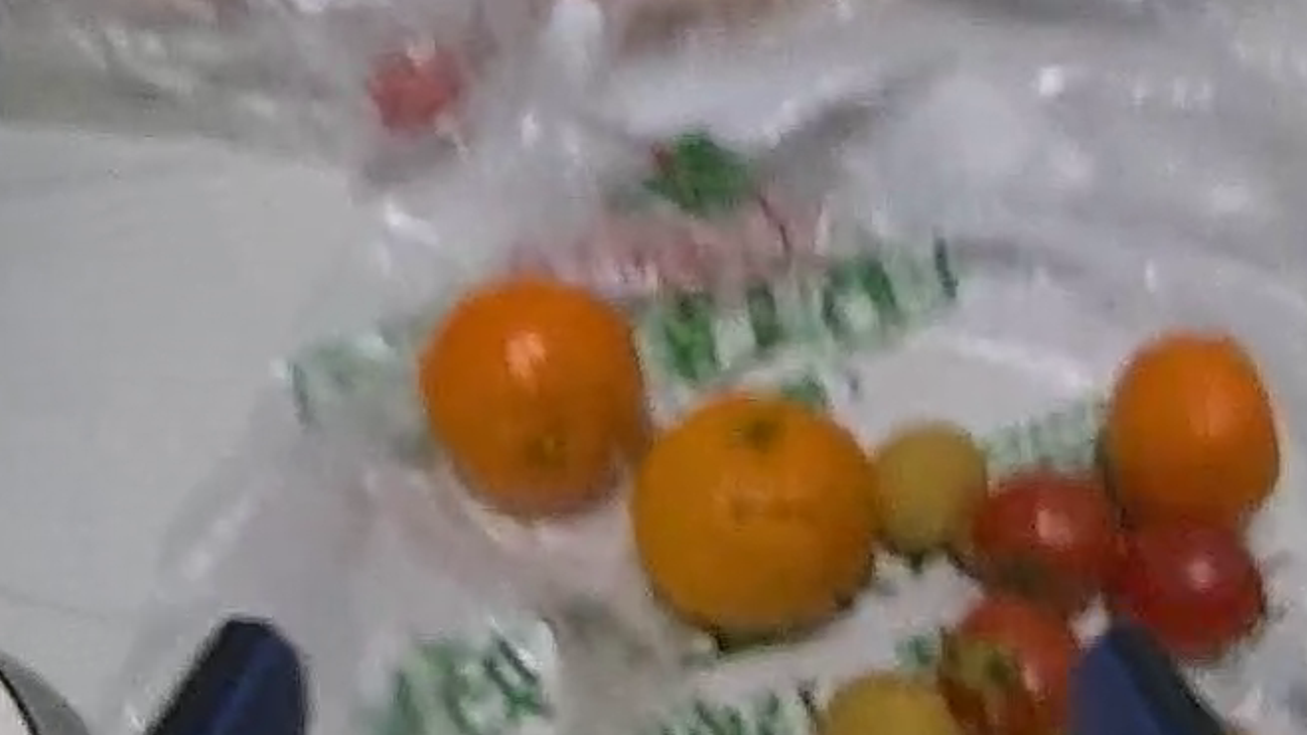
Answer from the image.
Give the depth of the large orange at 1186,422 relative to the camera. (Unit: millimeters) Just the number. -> 214
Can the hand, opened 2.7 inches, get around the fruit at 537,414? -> yes
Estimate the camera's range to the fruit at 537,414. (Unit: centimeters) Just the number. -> 22.8
